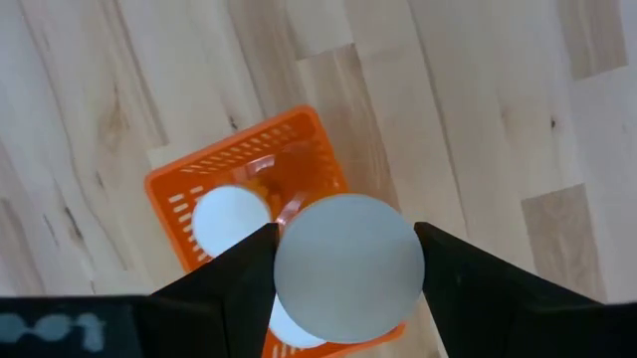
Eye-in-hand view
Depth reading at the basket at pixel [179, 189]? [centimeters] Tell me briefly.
I'd say 19.7 cm.
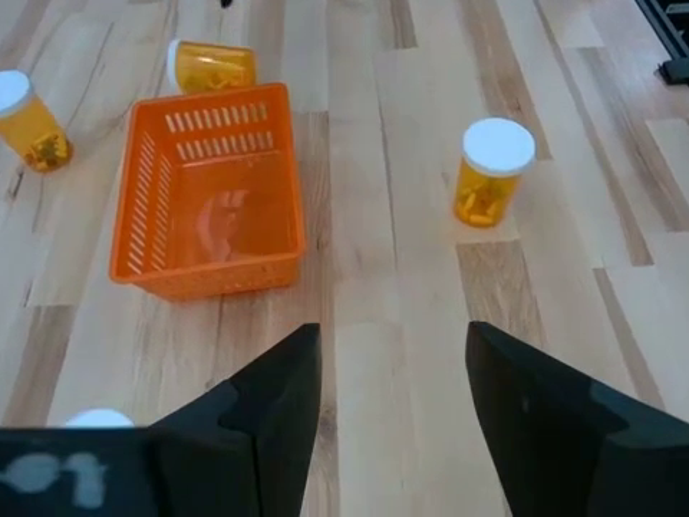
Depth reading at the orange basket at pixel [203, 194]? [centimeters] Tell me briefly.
I'd say 36.3 cm.
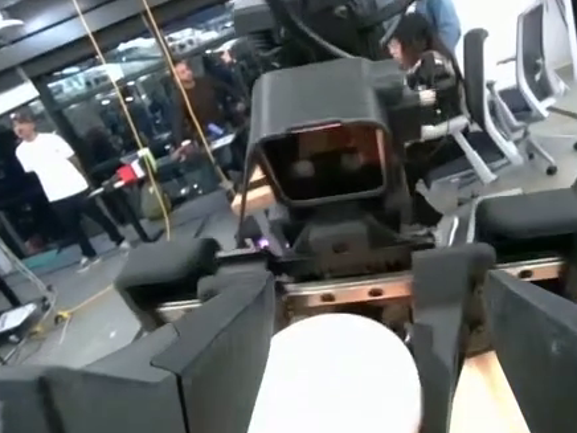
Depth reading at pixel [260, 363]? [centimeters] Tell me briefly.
I'd say 9.6 cm.
